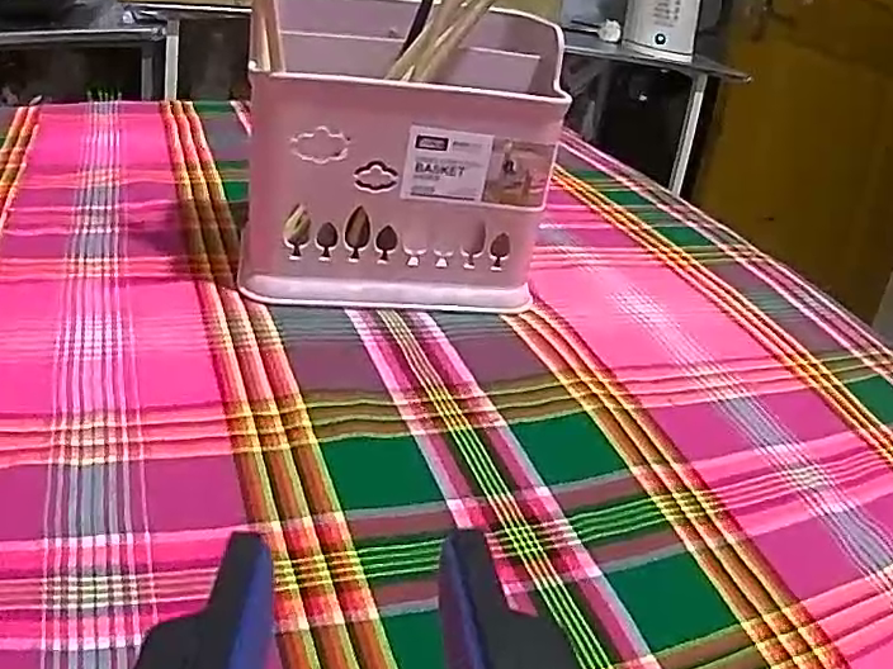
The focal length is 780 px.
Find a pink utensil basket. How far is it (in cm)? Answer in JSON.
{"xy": [387, 193], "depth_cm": 34.8}
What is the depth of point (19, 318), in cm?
32.8
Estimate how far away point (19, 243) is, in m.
0.40
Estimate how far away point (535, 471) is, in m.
0.28
